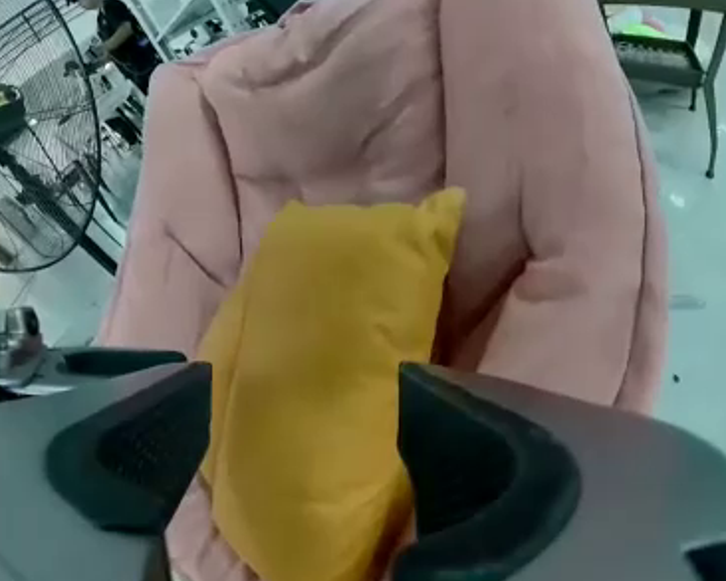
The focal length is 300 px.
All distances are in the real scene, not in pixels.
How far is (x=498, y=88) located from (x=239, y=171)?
38.4 centimetres

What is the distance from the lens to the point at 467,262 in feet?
0.91

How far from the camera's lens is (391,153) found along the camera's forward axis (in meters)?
0.31

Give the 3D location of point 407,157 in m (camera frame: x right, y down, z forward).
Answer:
(0.053, -0.143, 0.308)

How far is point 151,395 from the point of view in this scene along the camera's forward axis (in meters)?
0.06

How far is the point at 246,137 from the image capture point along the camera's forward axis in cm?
37.0

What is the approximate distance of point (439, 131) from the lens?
286 millimetres

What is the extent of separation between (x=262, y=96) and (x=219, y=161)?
14.8 cm

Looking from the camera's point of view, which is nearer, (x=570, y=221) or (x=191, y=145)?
(x=570, y=221)

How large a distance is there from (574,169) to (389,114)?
0.20 m

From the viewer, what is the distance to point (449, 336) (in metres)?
0.34

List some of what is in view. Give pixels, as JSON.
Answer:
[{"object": "pillow", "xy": [318, 349]}]

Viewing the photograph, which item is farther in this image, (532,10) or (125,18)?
(125,18)

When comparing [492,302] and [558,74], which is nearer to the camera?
[558,74]

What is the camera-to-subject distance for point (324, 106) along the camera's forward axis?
0.30 meters

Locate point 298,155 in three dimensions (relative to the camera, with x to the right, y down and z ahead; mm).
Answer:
(-83, -178, 362)

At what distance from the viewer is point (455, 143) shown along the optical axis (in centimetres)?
26.2

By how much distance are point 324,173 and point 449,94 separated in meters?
0.19
